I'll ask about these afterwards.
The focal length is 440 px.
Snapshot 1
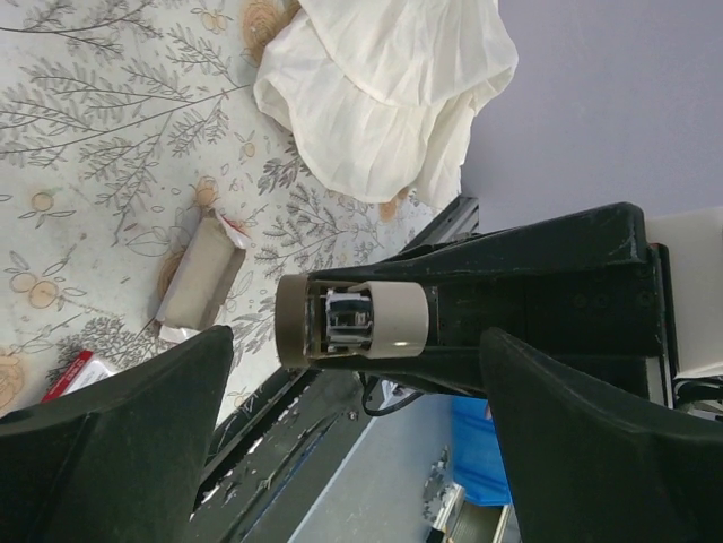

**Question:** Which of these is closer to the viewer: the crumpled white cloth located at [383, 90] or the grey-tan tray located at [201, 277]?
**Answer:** grey-tan tray

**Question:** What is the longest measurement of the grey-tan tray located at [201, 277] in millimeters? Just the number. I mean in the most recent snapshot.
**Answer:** 78

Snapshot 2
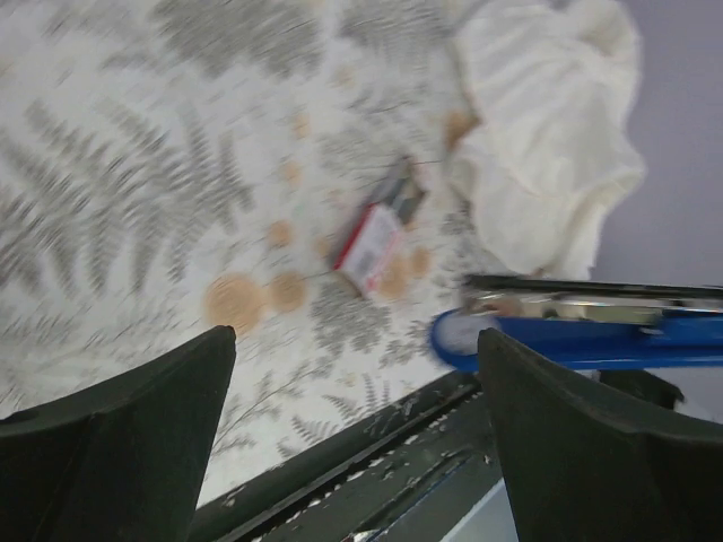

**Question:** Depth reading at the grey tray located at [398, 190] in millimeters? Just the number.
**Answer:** 376

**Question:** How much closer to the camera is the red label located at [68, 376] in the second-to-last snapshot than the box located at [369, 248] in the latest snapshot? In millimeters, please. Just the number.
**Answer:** 124

